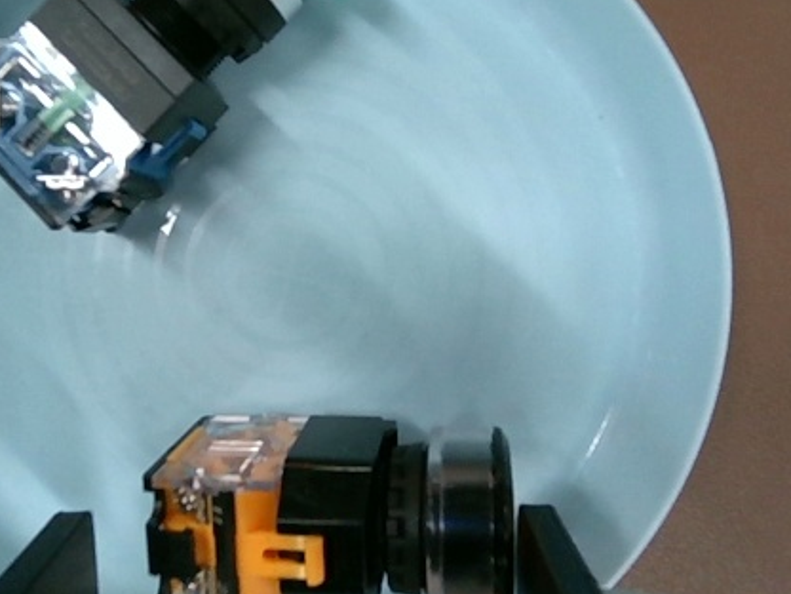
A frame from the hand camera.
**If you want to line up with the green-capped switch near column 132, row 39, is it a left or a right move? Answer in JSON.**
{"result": "left"}

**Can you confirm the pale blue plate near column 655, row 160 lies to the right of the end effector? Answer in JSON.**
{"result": true}

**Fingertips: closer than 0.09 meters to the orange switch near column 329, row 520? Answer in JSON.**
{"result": true}

